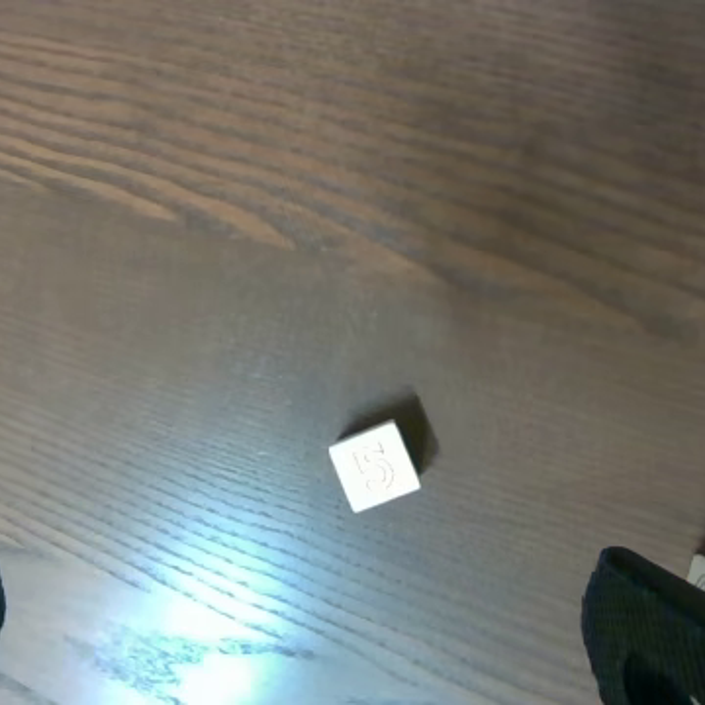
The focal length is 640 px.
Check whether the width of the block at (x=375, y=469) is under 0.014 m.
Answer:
Nope
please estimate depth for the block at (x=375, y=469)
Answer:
10.6 in
